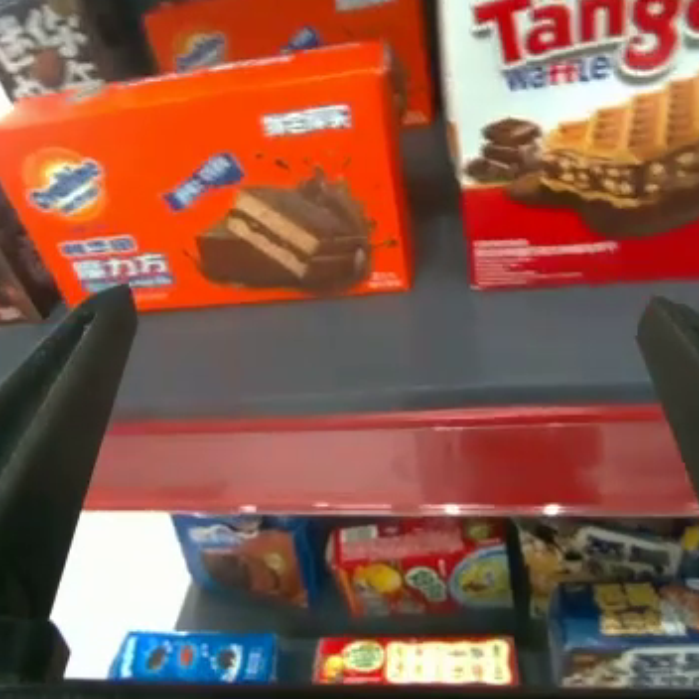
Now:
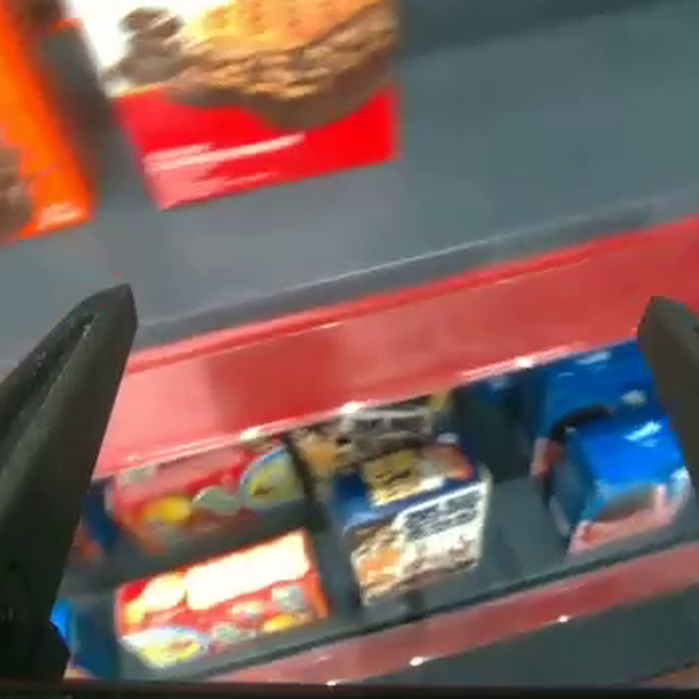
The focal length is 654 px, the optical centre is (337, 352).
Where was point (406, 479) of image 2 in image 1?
[641, 615]
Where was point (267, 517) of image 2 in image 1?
[472, 614]
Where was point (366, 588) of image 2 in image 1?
out of view
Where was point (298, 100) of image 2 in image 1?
[626, 211]
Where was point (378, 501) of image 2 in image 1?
[606, 629]
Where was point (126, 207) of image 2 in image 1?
[447, 283]
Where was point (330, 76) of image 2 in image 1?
[661, 193]
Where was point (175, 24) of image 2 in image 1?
[535, 134]
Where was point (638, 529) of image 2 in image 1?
out of view
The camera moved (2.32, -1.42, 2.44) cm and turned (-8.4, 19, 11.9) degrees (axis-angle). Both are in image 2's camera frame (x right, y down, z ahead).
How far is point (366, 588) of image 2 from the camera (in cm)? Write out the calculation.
Same point in image 1: out of view, so can't triangulate
Depth by eye ≈ 53.5 cm
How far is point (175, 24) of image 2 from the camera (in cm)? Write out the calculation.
Same point in image 1: (535, 134)
Lens distortion: small
Corrected for the turn = (535, 134) rotated by (8.4, -19, -11.9) degrees = (258, 15)
Parallax in x = 258 - 175 = 83 px
Pixels from centre = 258 - 337 = -79 px
Depth = (focal length * move right - pixels from centre * move ahead) / parallax = (654 * 2.32 - (-79) * 2.44) / 83 = (1517.28 - (-192.76)) / 83 = 1710.04 / 83 = 20.6 cm
